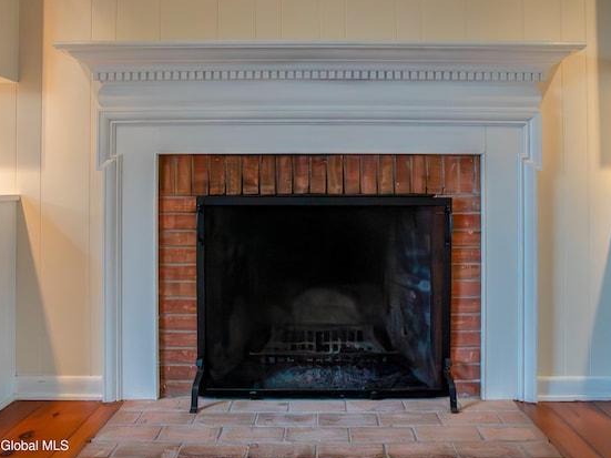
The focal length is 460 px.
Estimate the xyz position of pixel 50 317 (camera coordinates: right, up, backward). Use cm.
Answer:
(-100, -35, -183)

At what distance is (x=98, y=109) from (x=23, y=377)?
1085 millimetres

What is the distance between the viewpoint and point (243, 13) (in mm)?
1783

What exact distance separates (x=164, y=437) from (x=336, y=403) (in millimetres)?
619

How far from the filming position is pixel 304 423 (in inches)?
62.7

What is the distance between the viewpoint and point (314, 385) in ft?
5.89

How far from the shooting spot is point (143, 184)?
1772 mm

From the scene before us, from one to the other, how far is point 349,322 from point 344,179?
0.56m

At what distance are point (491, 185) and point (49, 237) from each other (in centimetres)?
172

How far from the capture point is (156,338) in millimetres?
1783

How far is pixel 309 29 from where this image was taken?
5.83 ft

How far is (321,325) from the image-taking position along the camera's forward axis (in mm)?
1826

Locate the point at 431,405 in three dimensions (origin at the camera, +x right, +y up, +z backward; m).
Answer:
(0.47, -0.66, -1.72)

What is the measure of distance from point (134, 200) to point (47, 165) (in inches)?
15.2

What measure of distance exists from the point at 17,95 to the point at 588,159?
7.37 feet

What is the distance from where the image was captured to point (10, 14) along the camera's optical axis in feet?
5.84

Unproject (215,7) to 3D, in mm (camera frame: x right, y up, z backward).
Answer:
(-344, 851, -1785)

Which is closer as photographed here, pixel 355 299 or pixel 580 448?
pixel 580 448

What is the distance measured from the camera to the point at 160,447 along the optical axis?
4.77ft
